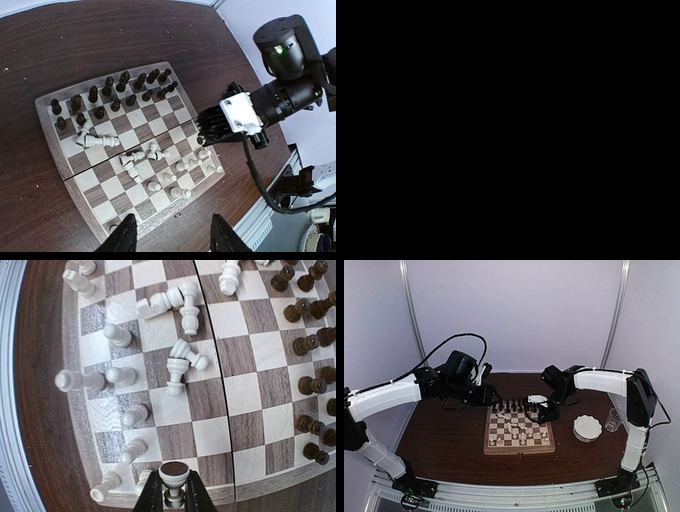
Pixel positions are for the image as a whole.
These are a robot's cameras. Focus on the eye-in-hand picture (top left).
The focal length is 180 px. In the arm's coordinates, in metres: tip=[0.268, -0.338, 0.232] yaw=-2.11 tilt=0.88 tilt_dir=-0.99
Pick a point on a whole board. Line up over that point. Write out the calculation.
Whole board: pixel (52, 131)
Spot straight below the gripper: (117, 200)
Offset right in the image ~ -0.118 m
Offset up in the image ~ 0.095 m
Image right, in the arm's axes = (cos(yaw), sin(yaw)) = (cos(-2.11), sin(-2.11)) = (-0.513, -0.858)
Image up, in the arm's axes = (-sin(yaw), cos(yaw)) = (0.858, -0.513)
Move = offset right * image right + offset up * image up = -0.118 * (-0.513, -0.858) + 0.095 * (0.858, -0.513) = (0.142, 0.053) m
Goal = tip + move = (0.268, -0.338) + (0.142, 0.053) = (0.410, -0.285) m
Distance to move = sqrt(0.142**2 + 0.053**2) = 0.152 m
Lined up already (within 0.02 m)? 0.152 >= 0.02, so no
